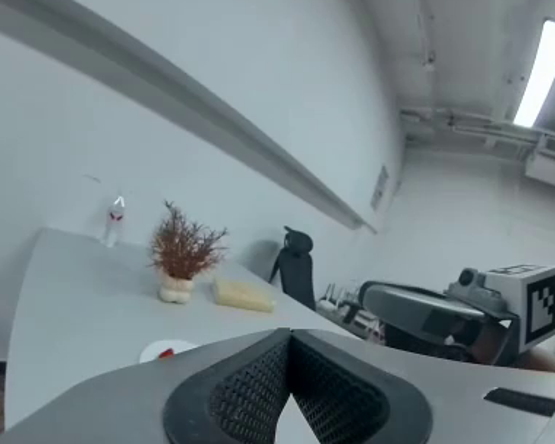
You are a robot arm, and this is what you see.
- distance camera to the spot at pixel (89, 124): 631 mm
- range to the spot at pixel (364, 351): 82 mm
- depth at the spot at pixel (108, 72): 609 mm
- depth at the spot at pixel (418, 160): 3012 mm
